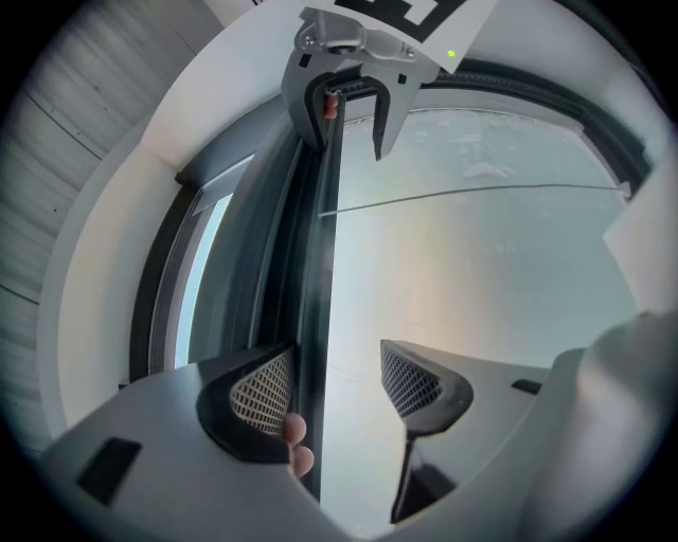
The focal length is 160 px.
distance from camera to the spot at column 265, row 164 (centimetres) = 10.7
the spot at column 405, row 299 depth value (centimetres) = 15.5
far object the spot at column 400, row 294 vs the spot at column 290, row 159 = spot at column 400, row 294
the spot at column 400, row 294 / the spot at column 253, row 190 distance (centimetres) = 16.2
the spot at column 451, row 160 camera depth (centimetres) = 19.2
the spot at column 399, row 323 depth (centimetres) = 14.9
direct distance the spot at column 265, row 164–the spot at column 451, row 160 (centimetres) = 26.5
